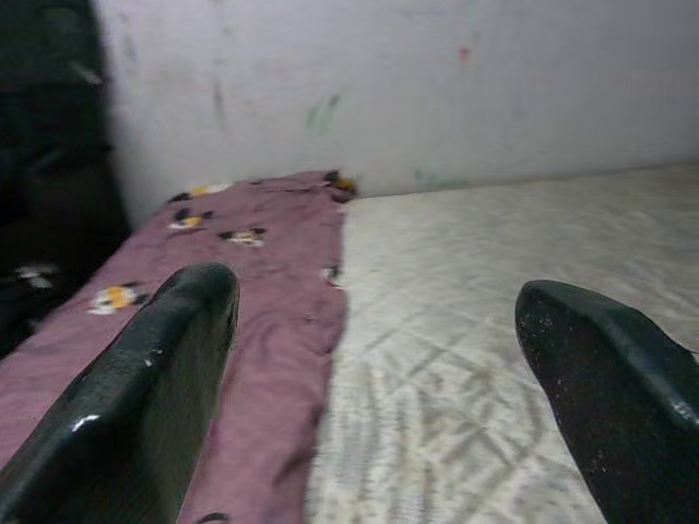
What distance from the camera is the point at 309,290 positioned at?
2.848 ft

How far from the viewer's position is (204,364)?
8.0cm

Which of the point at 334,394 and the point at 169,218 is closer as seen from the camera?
the point at 334,394

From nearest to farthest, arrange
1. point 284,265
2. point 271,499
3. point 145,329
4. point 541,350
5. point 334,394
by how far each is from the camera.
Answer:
point 145,329, point 541,350, point 271,499, point 334,394, point 284,265

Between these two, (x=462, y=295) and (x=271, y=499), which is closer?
(x=271, y=499)

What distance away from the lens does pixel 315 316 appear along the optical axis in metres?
0.794

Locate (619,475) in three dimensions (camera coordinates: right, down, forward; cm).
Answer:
(4.2, 3.4, 6.9)

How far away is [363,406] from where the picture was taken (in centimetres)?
60.8

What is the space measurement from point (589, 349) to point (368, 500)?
1.568 feet

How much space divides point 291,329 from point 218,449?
253 mm

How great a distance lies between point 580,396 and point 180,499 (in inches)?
2.83

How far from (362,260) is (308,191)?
1.373ft

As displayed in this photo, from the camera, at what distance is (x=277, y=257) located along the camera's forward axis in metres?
1.023

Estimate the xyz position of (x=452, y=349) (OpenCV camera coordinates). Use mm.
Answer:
(157, 140, 692)

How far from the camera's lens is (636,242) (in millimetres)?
931

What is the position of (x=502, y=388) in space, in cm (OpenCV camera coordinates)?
(20.7, 17.5, 60.5)

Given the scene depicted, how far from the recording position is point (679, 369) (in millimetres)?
62

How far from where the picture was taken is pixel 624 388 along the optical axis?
2.62 inches

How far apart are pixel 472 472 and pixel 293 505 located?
20.1cm

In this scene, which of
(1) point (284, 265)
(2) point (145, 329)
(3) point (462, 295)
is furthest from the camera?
(1) point (284, 265)

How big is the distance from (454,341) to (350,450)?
0.256 meters

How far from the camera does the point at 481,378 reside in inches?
24.71

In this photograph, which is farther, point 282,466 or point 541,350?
point 282,466
